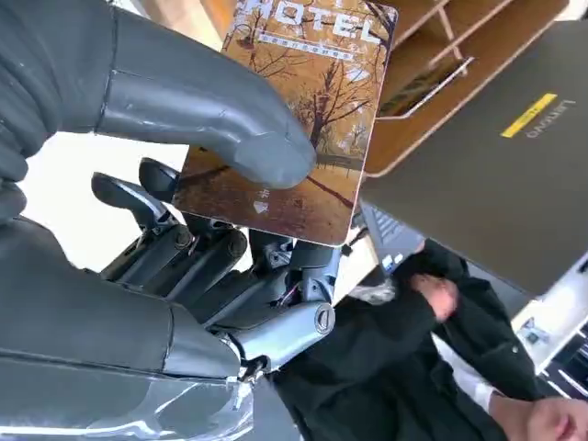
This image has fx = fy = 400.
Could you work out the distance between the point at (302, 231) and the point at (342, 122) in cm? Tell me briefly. Approximately 3.7 centimeters.
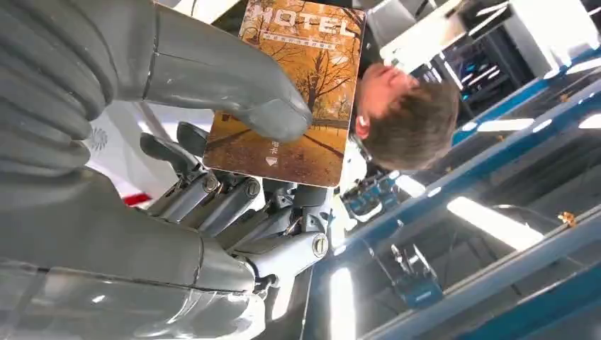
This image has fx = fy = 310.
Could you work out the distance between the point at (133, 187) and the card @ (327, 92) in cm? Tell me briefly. Approximately 143.5 centimeters.
